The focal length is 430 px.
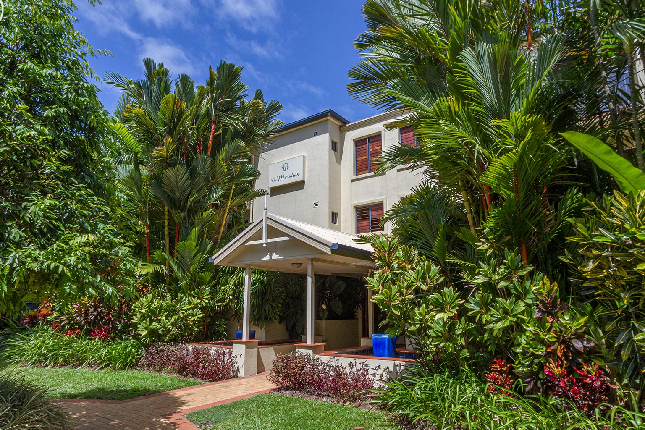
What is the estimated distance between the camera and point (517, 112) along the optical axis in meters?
5.66

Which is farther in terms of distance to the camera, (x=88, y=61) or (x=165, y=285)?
(x=165, y=285)

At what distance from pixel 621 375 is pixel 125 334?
1261cm

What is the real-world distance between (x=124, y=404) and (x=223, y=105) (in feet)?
34.0

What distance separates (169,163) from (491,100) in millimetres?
11038

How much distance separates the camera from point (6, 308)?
5613mm

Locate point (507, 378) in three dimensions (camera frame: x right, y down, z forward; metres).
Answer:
(2.61, 2.32, 5.92)

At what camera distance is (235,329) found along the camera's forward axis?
46.5ft

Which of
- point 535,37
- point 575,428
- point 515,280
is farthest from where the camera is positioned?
point 535,37

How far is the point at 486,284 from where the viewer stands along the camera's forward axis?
621cm

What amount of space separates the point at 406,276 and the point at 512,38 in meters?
4.23

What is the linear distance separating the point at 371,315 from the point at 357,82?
7.33 metres

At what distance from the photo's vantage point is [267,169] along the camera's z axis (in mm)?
20323

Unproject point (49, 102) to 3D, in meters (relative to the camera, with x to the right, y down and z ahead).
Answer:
(-3.69, -1.51, 5.97)

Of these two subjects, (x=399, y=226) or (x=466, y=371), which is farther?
(x=399, y=226)

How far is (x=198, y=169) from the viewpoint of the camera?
14165 mm

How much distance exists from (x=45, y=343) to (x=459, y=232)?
12449 mm

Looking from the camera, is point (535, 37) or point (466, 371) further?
point (535, 37)

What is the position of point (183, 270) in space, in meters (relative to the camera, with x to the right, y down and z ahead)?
(-4.30, 1.74, 13.40)

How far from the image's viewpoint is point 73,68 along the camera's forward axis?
6.29m

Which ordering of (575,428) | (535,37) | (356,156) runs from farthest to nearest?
(356,156), (535,37), (575,428)

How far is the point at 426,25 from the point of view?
7.75 m

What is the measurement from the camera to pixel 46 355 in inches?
496
